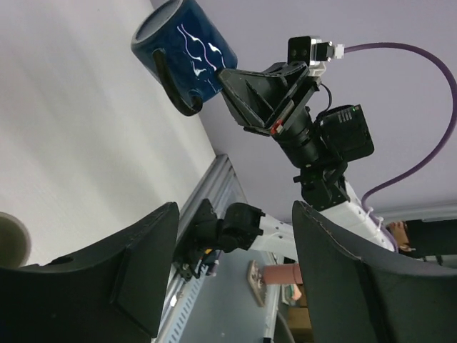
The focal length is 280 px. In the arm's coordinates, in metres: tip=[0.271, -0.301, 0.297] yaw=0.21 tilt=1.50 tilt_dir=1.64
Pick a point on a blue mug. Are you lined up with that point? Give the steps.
Blue mug: at (176, 43)
Spot straight below the gripper: left of the image
Offset right in the image ≈ 0.001 m
Offset up in the image ≈ 0.187 m
Image right, in the arm's axes = (cos(yaw), sin(yaw)) = (cos(0.21), sin(0.21)) = (0.978, 0.208)
Image up, in the arm's axes = (-sin(yaw), cos(yaw)) = (-0.208, 0.978)
Move = offset right · image right + offset up · image up = 0.001 · (0.978, 0.208) + 0.187 · (-0.208, 0.978) = (-0.038, 0.183) m
Target = tip + move = (0.271, -0.301) + (-0.038, 0.183) = (0.233, -0.118) m
Length of the move = √((-0.038)² + 0.183²) = 0.187 m
Lined up (within 0.02 m)? 0.187 ≥ 0.02, so no
